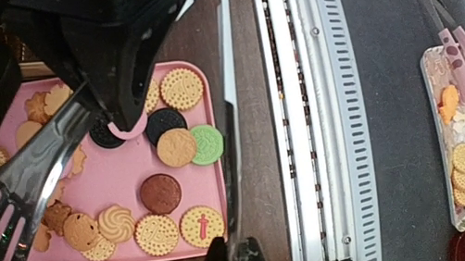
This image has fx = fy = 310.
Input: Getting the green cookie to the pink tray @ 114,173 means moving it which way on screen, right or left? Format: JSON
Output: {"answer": "left"}
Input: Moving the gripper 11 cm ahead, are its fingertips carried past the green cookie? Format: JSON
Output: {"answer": false}
